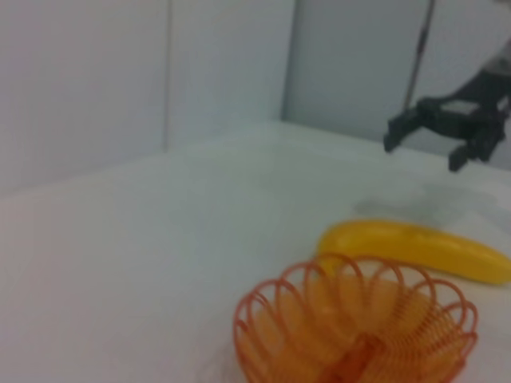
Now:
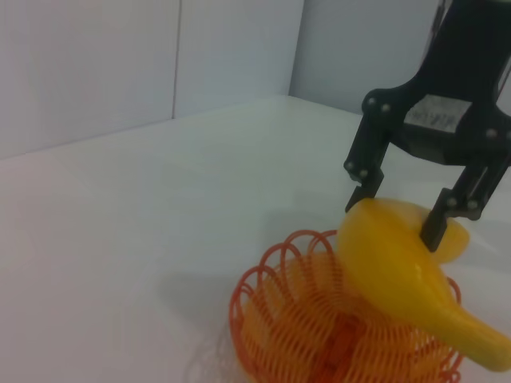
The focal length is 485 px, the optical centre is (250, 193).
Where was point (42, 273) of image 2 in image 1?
[41, 317]
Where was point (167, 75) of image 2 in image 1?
[162, 113]
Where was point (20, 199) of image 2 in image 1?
[20, 244]
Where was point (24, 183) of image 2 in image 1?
[24, 227]
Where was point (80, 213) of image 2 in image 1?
[78, 255]
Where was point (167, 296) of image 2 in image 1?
[164, 334]
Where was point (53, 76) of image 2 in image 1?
[50, 122]
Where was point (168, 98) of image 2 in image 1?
[164, 135]
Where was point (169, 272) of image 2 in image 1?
[167, 309]
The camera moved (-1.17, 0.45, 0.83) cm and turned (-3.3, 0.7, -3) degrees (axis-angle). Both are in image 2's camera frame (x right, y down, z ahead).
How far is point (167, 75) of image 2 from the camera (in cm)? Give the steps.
In image 1: (162, 113)
Lens distortion: small
With the camera's turn undone = (162, 113) rotated by (3.3, -0.7, 3) degrees = (160, 79)
Shift in x = 160 − 167 = -7 px, too small to triangulate
Depth by eye ≈ 71.8 cm
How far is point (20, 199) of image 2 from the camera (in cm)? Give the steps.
In image 1: (20, 244)
Lens distortion: small
With the camera's turn undone = (20, 244) rotated by (3.3, -0.7, 3) degrees = (12, 204)
Shift in x = 12 − 20 = -8 px, too small to triangulate
Depth by eye ≈ 47.2 cm
